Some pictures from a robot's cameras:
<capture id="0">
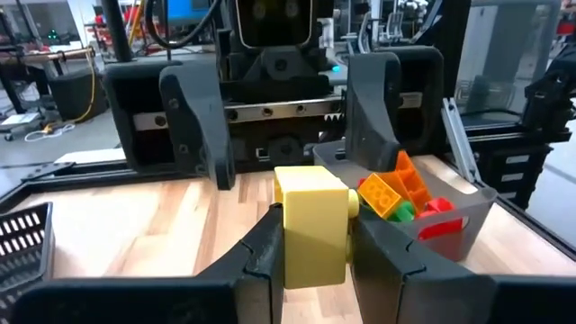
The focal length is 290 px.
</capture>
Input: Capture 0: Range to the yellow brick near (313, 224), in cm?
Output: 8.9 cm
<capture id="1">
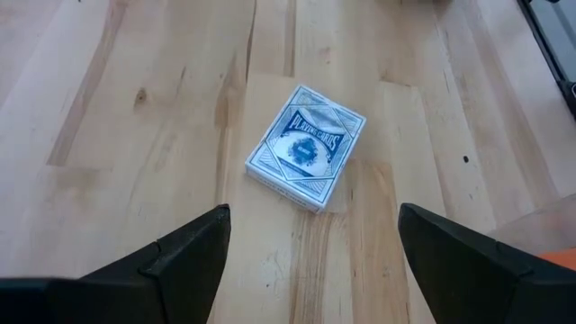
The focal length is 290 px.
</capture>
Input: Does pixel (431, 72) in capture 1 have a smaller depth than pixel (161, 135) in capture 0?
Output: nope
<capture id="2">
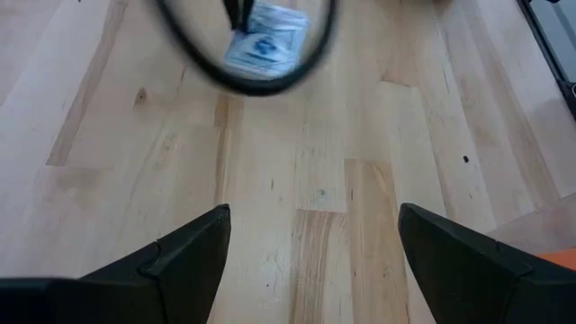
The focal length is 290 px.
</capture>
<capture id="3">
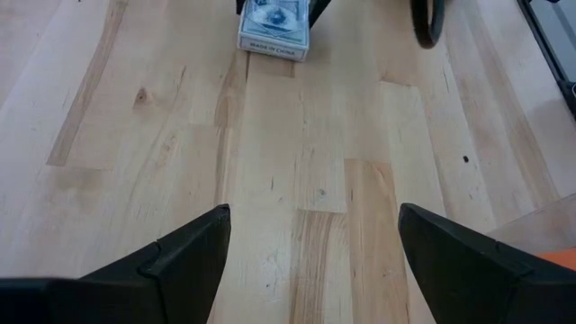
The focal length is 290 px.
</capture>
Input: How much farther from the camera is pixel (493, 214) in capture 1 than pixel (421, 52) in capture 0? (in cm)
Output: 8.8 cm
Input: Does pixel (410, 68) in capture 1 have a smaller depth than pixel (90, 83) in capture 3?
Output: nope
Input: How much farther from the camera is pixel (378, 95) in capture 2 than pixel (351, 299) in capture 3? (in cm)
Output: 8.5 cm
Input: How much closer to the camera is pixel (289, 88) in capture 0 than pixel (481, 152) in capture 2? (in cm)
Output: 10.6 cm
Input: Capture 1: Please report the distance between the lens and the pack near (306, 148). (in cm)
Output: 22.4 cm
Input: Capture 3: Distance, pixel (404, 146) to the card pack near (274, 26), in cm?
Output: 16.4 cm
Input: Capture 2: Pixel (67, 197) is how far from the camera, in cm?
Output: 19.5 cm
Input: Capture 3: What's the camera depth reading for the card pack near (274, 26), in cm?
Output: 27.1 cm
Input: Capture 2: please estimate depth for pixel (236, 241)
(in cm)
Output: 20.3 cm
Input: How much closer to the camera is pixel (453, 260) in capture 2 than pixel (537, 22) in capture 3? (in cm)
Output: 31.1 cm
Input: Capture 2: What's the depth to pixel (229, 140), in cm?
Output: 23.5 cm
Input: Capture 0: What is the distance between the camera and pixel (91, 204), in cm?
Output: 45.5 cm
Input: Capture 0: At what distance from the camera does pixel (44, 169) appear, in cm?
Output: 53.3 cm
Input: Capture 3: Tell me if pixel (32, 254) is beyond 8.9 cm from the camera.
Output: yep
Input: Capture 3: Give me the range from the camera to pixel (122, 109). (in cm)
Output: 23.0 cm
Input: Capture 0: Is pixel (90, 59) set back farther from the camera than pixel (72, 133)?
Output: yep
